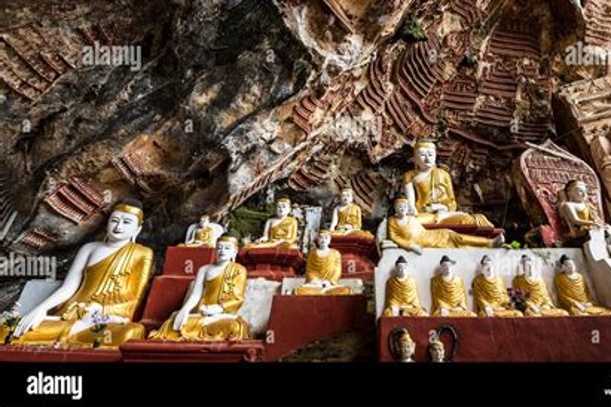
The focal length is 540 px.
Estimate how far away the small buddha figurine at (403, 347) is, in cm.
441.4
